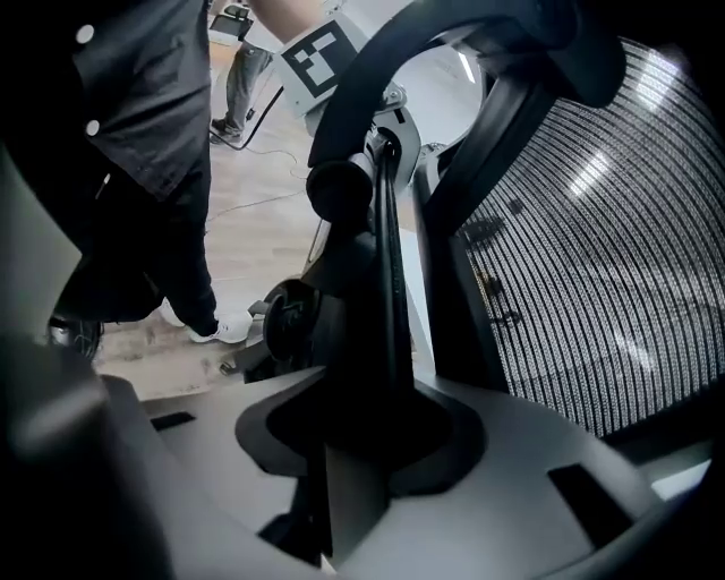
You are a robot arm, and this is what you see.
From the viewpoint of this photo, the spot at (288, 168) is 52.5 in away.
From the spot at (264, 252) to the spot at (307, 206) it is 24.1 in.
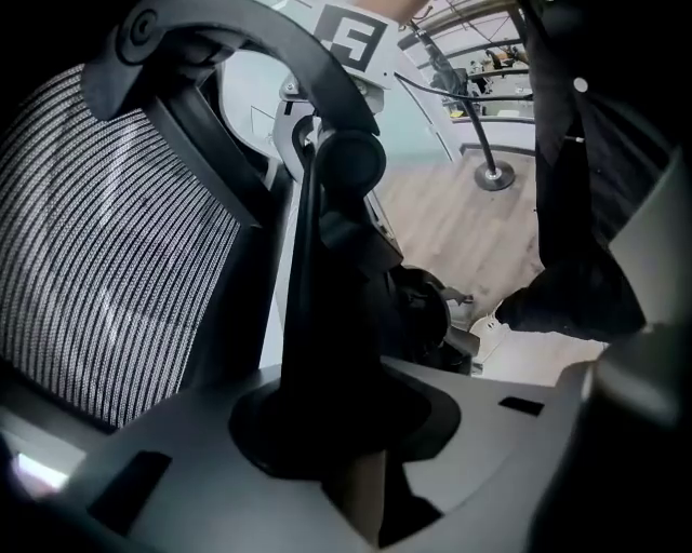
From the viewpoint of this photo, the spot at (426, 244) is 42.8 in away.
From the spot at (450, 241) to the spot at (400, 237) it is 16.2 in.
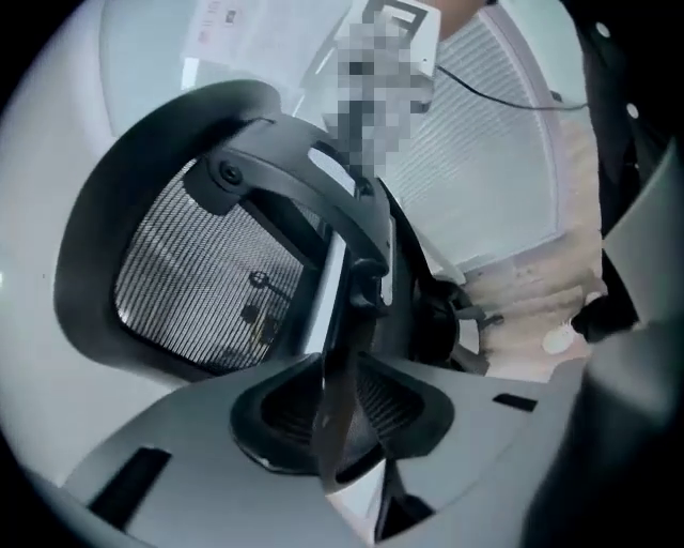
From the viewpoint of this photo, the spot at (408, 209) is 26.7 in away.
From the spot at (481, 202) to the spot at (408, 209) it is 13.8 in.
